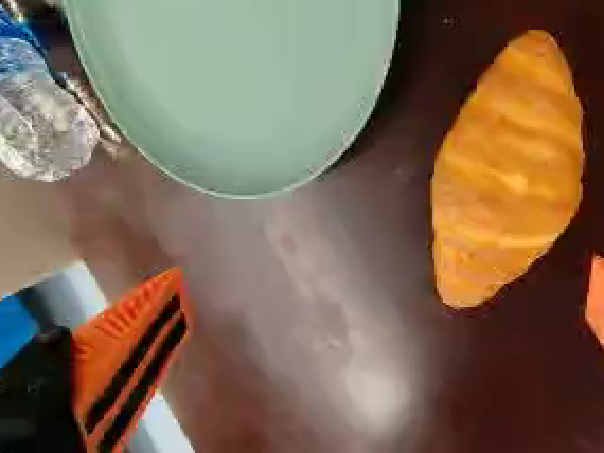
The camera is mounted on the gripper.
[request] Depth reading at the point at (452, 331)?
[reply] around 30.3 cm
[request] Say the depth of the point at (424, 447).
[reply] around 34.9 cm
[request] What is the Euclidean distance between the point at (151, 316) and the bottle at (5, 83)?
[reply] around 30.5 cm
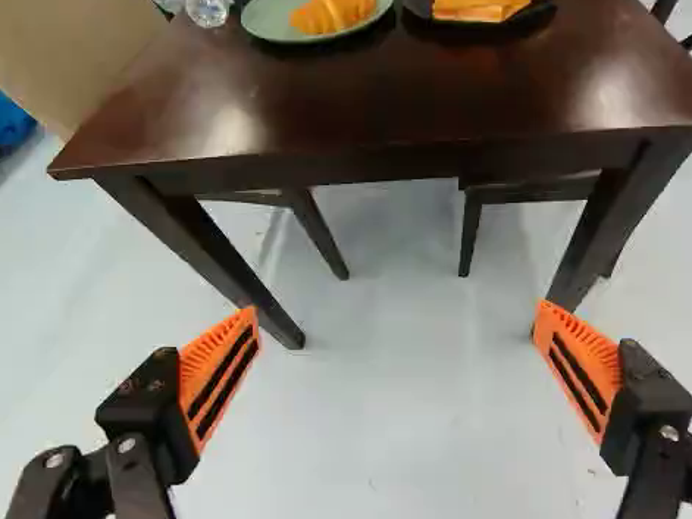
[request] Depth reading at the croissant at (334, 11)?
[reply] around 51.1 cm
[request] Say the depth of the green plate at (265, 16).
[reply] around 59.2 cm
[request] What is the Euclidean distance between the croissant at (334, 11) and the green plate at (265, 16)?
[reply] around 14.7 cm
